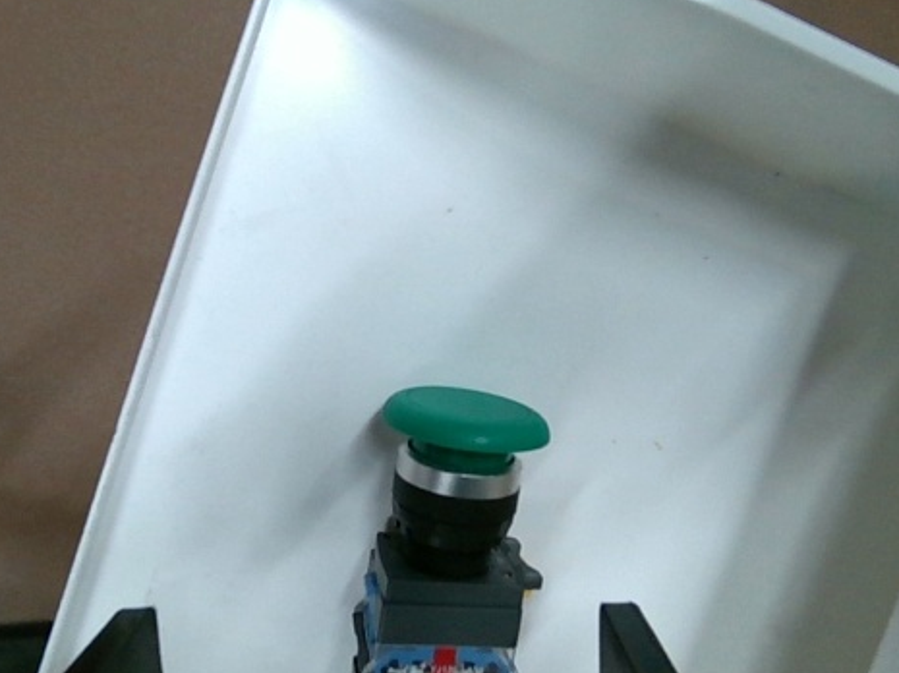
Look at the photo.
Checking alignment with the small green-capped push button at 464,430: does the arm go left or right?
right
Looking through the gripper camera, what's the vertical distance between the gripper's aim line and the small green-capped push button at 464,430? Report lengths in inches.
up 1.7 inches
